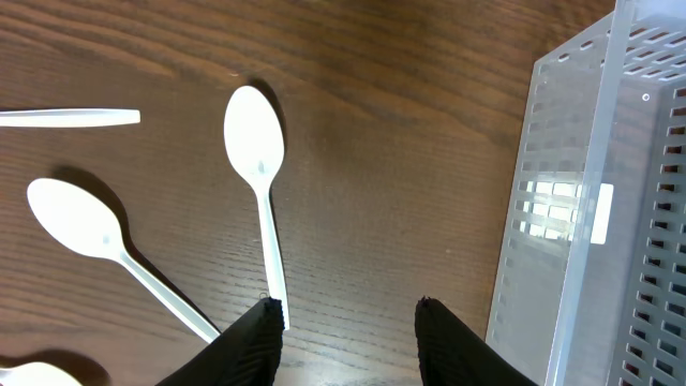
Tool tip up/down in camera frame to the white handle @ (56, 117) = Up.
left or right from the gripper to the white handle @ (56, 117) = Left.
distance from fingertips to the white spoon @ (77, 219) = 21.6 centimeters.
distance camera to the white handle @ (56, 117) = 22.5 centimeters.
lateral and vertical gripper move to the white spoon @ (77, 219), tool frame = Left 17.4 centimeters, then down 4.1 centimeters.
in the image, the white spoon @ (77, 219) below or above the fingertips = Above.
